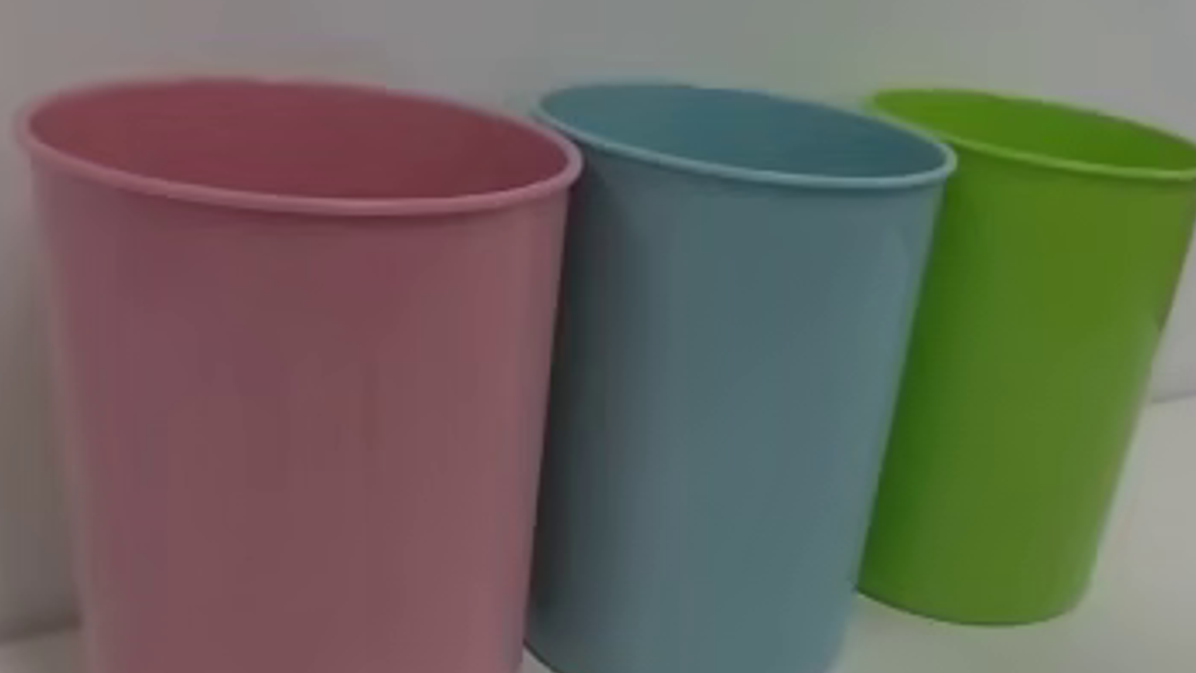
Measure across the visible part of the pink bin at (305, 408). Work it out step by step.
Physical size ≈ 14.1 cm
Opposite edges: (67, 451), (534, 484)
Size in pixels = √((534 - 67)² + (484 - 451)²) = 468 px
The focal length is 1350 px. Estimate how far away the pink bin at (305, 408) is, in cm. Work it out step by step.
Depth = focal length × physical size / size in pixels = 1350 × 14.1 / 468 = 40.7 cm
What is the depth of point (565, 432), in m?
0.512
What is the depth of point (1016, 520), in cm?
61.8
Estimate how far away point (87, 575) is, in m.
0.423
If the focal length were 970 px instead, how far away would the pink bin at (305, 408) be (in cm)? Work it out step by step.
Depth = focal length × physical size / size in pixels = 970 × 14.1 / 468 = 29.2 cm
